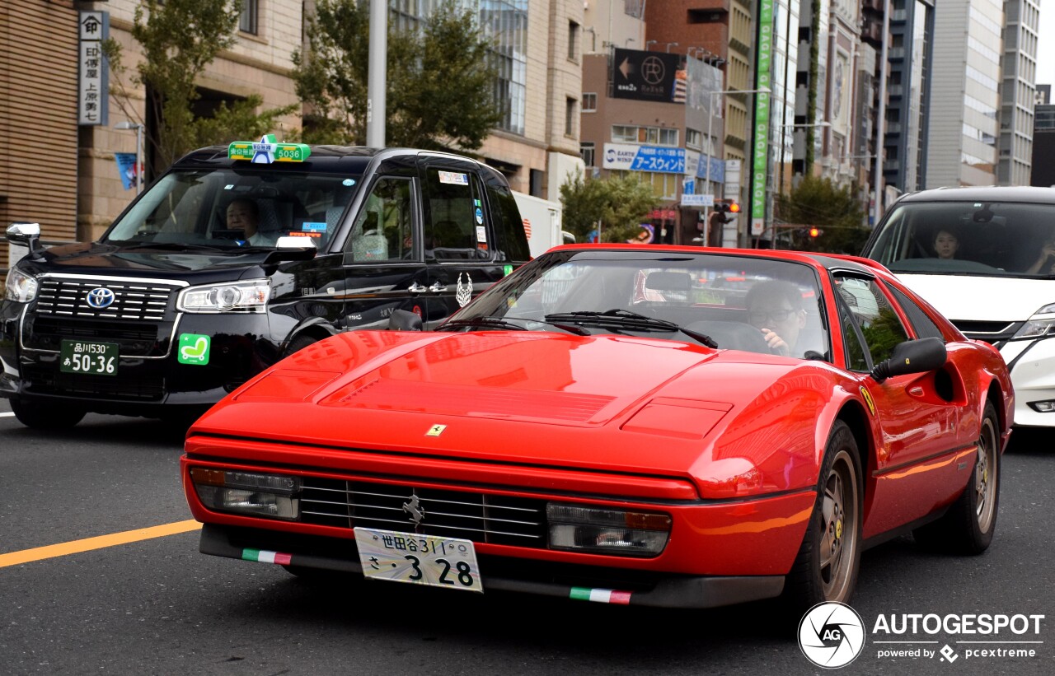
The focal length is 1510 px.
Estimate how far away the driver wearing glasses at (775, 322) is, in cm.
526.2
